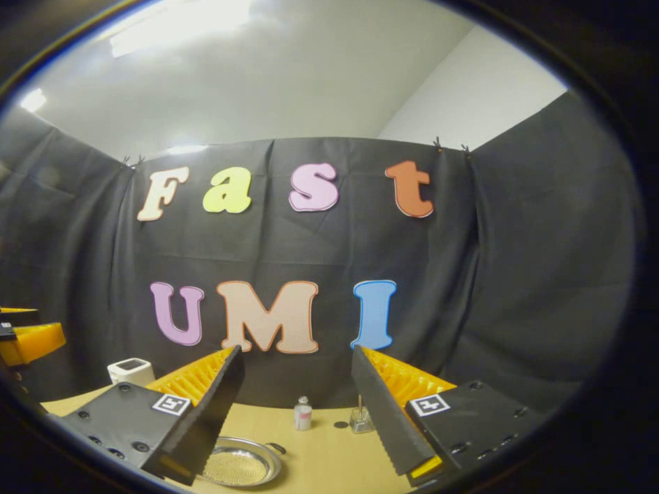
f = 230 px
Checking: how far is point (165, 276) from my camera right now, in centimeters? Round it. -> 72 centimeters.
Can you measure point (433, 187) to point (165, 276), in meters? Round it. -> 1.21 meters.
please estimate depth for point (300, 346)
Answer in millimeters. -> 736 millimeters.
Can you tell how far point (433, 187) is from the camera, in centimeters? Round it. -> 88 centimeters.
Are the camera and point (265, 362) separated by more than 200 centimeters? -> No.
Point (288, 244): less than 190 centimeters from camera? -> Yes.
